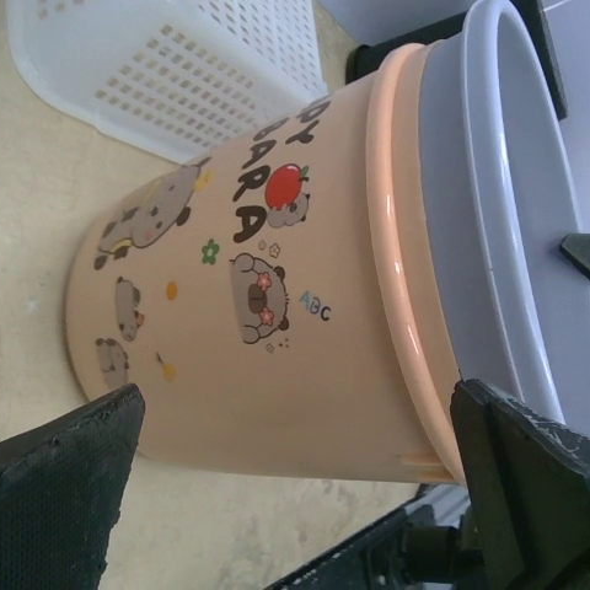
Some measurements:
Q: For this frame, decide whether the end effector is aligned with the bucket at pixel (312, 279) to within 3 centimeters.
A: Yes
